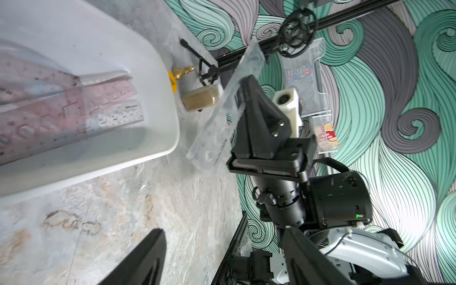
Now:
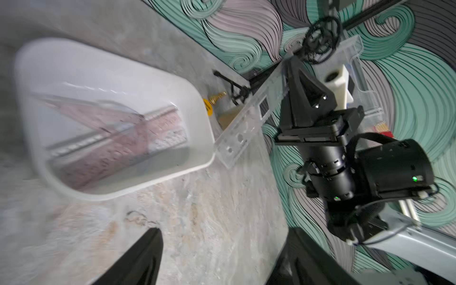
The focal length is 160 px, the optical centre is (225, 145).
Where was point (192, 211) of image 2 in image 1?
[146, 204]
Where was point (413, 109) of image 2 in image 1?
[351, 114]
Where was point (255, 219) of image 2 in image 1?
[214, 206]
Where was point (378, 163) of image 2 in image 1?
moved
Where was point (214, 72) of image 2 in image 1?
[181, 40]
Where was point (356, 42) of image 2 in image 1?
[319, 45]
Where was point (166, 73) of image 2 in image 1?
[117, 23]
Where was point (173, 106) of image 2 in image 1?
[126, 72]
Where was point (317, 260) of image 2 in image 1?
on the gripper
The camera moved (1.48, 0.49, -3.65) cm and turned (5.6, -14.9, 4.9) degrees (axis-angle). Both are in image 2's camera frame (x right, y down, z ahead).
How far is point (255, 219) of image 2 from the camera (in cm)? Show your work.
Same point in image 1: (214, 206)
Lens distortion: small, but non-square pixels can throw off triangulation
Estimated depth ≈ 51.3 cm
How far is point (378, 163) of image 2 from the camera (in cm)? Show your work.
Same point in image 1: it moved, so can't triangulate
Estimated depth ≈ 21.0 cm
